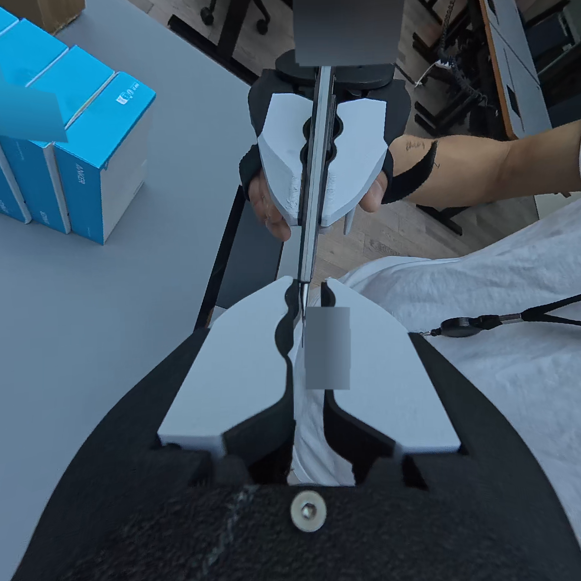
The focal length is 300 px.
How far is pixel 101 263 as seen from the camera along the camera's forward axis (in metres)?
0.445

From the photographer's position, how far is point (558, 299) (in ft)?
0.705

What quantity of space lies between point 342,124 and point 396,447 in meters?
0.151

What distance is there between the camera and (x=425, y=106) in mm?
3027

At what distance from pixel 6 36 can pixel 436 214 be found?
8.468 ft

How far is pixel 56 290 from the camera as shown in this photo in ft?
1.344

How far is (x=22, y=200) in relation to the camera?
0.382 meters

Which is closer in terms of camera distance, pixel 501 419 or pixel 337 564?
pixel 337 564

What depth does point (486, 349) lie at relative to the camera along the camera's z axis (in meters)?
0.239

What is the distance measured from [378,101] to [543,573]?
0.641ft

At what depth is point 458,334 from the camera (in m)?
0.256

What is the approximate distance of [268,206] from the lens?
0.180 m

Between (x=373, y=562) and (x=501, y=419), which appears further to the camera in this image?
(x=501, y=419)

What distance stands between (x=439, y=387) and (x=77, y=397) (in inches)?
17.38

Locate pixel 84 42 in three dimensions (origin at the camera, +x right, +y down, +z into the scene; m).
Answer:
(-0.336, -0.411, 0.547)

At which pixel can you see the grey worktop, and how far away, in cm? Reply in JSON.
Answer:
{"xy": [70, 335], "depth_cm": 39.9}

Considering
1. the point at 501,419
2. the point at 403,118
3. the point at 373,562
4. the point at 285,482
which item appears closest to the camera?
the point at 373,562

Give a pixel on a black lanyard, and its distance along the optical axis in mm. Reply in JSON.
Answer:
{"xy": [571, 320], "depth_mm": 194}

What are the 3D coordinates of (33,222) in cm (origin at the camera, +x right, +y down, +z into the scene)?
(-33.3, -8.7, 42.4)
